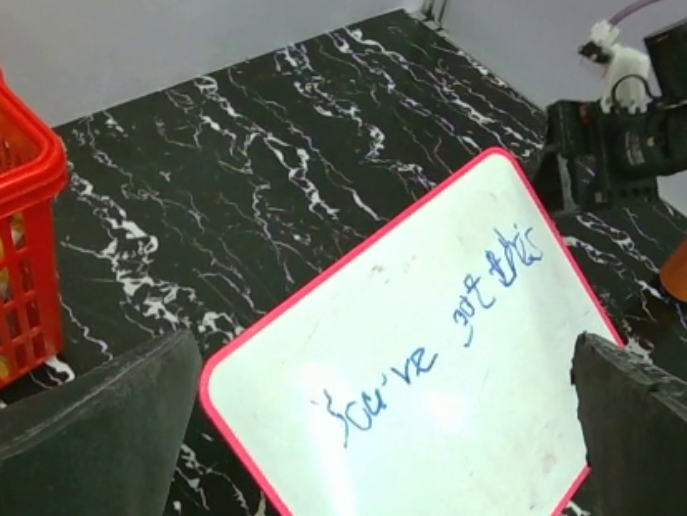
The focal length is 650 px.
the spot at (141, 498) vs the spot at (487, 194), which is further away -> Of the spot at (141, 498) and the spot at (487, 194), the more distant from the viewpoint is the spot at (487, 194).
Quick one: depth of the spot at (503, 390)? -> The spot at (503, 390) lies at roughly 0.519 m from the camera.
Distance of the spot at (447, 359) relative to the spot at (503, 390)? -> The spot at (503, 390) and the spot at (447, 359) sit about 0.061 m from each other.
